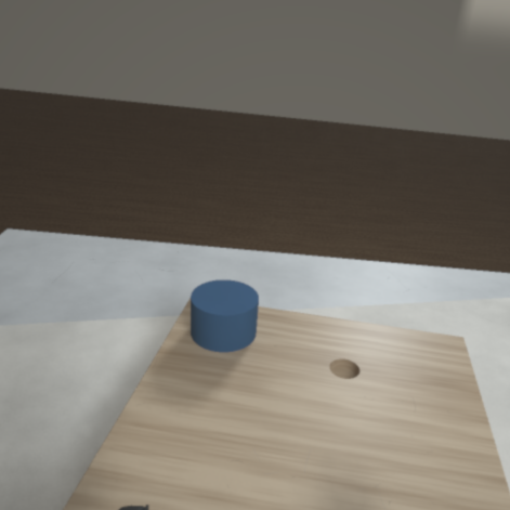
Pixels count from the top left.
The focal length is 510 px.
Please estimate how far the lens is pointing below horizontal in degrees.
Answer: 27
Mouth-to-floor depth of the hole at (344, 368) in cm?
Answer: 0.6
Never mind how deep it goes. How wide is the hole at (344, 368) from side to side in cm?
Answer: 1.5
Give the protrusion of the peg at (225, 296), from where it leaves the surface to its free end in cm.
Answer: 2.2
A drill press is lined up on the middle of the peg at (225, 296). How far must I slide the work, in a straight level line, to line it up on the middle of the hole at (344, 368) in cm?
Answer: 6.7
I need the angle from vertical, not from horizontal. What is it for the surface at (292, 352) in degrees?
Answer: 90
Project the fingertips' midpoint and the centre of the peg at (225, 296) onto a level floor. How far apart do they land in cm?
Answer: 14.8
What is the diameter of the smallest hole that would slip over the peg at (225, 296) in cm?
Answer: 3.4
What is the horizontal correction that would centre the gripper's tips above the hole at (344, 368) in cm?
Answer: 12.3
